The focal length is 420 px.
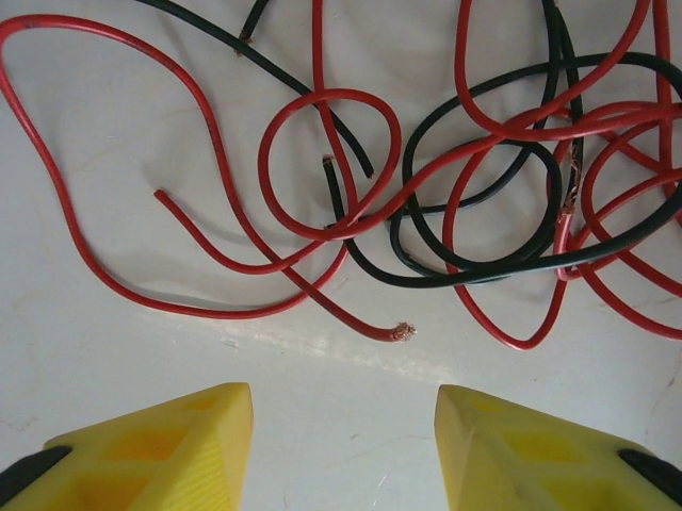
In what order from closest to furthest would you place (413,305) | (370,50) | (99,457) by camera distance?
(99,457)
(370,50)
(413,305)

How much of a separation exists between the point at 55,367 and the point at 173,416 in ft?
0.433

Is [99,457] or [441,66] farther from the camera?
[441,66]

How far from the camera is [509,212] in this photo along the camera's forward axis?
0.147 meters

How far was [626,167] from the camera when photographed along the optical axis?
14.1cm

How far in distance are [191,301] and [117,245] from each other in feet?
0.113

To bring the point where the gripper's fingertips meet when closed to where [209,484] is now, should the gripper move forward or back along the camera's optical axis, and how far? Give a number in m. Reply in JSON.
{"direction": "back", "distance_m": 0.027}

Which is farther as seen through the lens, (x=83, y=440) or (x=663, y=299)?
(x=663, y=299)

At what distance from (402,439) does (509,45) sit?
0.497ft

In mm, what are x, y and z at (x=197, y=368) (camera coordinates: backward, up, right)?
(-168, -46, -57)

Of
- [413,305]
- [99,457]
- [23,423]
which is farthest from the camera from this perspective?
[23,423]

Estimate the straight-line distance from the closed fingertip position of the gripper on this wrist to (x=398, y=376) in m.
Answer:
0.076

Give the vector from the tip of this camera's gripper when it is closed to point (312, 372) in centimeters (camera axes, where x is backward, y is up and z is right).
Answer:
(-7.2, -1.3, -1.2)

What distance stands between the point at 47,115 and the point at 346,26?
109 mm

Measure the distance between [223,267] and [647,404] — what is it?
17.3cm

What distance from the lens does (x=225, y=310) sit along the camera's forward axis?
0.161 m

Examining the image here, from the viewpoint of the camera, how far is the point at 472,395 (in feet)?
0.276

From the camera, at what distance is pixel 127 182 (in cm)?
15.1

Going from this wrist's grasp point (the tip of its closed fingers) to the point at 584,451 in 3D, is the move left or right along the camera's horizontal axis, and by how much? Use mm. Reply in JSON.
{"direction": "right", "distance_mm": 37}

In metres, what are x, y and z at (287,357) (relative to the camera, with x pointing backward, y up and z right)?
(-0.165, -0.040, -0.020)

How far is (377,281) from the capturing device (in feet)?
0.511

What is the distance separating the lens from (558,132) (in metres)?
0.126

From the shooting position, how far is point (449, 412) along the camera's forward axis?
84 millimetres

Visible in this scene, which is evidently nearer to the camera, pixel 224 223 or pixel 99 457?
pixel 99 457

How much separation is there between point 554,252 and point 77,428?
8.03 inches

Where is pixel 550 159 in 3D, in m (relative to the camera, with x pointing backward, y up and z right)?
(-0.137, 0.032, 0.069)

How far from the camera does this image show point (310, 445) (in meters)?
0.175
